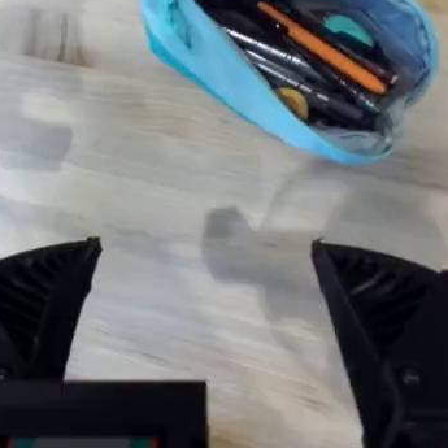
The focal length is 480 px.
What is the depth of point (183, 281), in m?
0.430
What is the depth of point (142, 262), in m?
0.438
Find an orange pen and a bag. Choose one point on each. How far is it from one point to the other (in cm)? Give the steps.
Orange pen: at (325, 48), depth ~ 34.8 cm
Bag: at (292, 59), depth ~ 36.4 cm
Offset in the image plane ~ 2.1 cm
Depth offset = 36.4 - 34.8 = 1.6 cm
Total distance = sqrt(offset in the image plane**2 + depth offset**2) = sqrt(2.1**2 + 1.6**2) = 2.6 cm
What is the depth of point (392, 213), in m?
0.386
